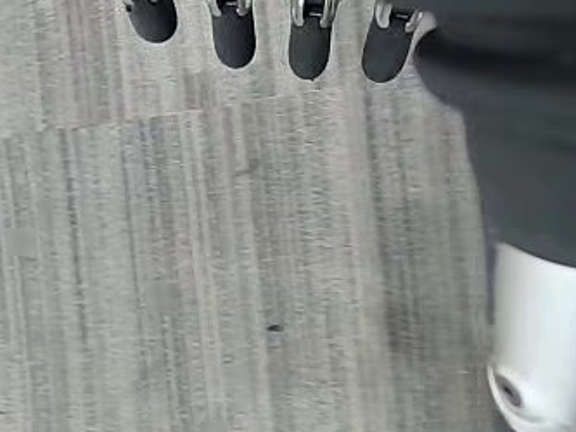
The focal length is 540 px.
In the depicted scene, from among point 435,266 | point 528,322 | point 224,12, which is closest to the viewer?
point 528,322

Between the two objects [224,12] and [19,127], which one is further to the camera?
[19,127]

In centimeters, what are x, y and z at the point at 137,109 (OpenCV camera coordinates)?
(-17.3, -12.2, 60.6)

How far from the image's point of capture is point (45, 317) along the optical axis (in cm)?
62.9

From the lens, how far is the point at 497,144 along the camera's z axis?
0.063 metres

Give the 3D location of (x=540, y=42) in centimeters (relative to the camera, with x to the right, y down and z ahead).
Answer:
(2.5, -1.7, 5.4)

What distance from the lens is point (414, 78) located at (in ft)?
1.801

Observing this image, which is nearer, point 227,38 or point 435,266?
point 227,38

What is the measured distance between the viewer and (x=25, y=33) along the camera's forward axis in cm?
63.0

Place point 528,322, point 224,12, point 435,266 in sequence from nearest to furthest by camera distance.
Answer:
point 528,322, point 224,12, point 435,266

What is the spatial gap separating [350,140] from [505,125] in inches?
20.05

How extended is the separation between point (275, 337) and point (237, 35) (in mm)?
445

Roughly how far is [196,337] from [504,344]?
54.7 centimetres

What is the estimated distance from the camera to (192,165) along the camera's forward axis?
59.7 cm

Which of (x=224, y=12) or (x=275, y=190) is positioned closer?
(x=224, y=12)

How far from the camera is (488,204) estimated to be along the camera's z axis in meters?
0.071

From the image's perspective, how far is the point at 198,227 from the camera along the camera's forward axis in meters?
0.597

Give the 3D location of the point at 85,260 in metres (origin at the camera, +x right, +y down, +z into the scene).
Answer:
(-0.237, 0.052, 0.620)

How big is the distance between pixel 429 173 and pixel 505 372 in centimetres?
48.2

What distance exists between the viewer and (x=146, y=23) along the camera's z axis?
0.538 feet

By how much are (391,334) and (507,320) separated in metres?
0.497

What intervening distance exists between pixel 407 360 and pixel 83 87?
473mm

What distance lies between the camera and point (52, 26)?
2.044 ft
